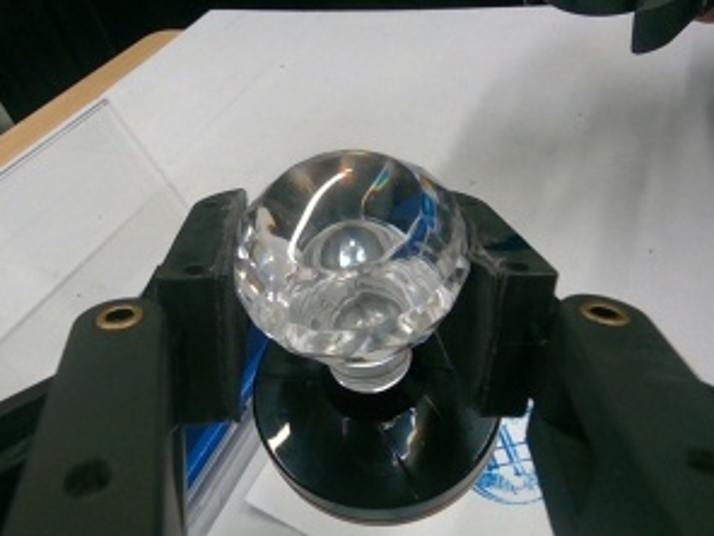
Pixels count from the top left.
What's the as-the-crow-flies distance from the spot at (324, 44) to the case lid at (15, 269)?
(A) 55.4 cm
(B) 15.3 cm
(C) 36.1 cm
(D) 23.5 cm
C
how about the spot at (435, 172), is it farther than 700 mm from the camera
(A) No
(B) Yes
A
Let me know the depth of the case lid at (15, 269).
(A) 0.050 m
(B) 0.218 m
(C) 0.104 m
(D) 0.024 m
B
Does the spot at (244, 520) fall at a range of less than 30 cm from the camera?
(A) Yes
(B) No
A
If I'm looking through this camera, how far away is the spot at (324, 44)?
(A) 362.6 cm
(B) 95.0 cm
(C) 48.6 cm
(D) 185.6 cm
C
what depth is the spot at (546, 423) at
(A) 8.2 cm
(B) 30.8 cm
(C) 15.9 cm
A
